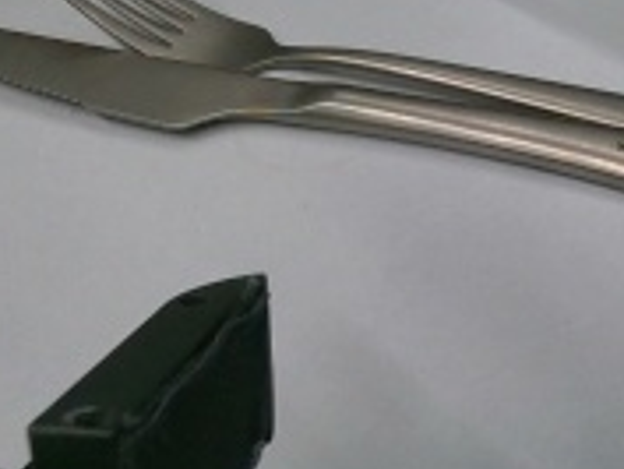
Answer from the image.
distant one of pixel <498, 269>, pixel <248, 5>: pixel <248, 5>
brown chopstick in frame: no
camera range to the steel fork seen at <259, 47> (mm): 202
